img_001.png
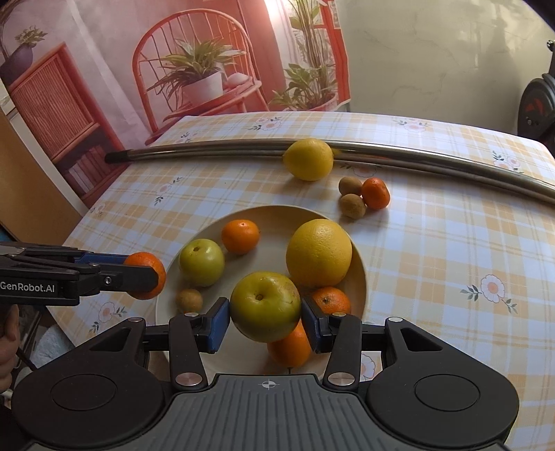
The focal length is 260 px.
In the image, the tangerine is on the right.
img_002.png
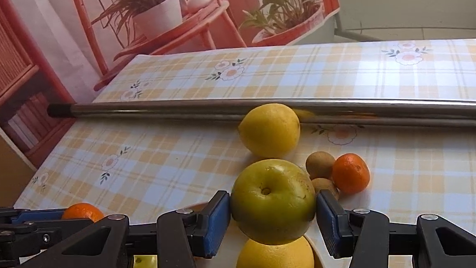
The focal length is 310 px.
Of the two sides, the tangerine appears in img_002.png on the right.
